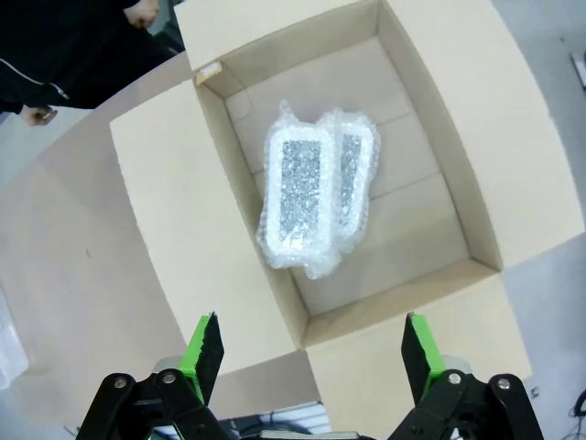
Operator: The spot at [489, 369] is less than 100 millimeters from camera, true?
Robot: nope
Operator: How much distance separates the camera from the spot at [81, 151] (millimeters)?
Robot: The camera is 508 millimeters from the spot at [81, 151].
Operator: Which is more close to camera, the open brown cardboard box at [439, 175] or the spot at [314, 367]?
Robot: The spot at [314, 367] is closer to the camera.
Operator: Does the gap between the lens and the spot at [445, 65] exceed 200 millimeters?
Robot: yep
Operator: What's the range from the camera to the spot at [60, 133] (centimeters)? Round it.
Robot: Around 148 centimeters.
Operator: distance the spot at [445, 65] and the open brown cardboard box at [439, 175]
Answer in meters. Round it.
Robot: Approximately 0.16 meters.
